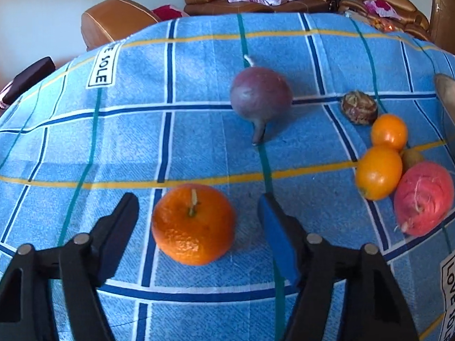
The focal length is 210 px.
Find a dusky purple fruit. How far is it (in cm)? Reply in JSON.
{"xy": [260, 96], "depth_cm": 15.1}
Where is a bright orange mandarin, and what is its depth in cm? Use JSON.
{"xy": [192, 224], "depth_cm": 9.6}
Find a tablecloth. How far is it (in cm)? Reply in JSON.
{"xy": [203, 127], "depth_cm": 18.4}
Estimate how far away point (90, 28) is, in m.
1.068
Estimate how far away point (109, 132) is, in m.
0.192
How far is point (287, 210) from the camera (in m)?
0.125
